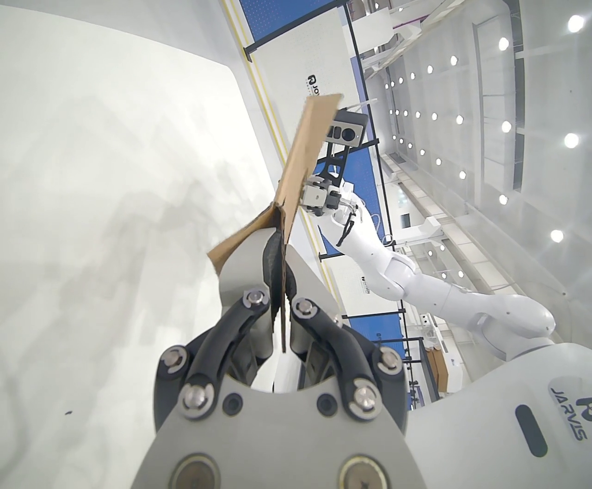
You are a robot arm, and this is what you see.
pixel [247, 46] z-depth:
96.6 inches
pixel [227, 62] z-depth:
78.3 inches
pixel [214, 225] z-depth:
13.9 inches
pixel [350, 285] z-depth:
147.6 inches
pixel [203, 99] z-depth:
15.1 inches
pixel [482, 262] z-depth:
169.8 inches
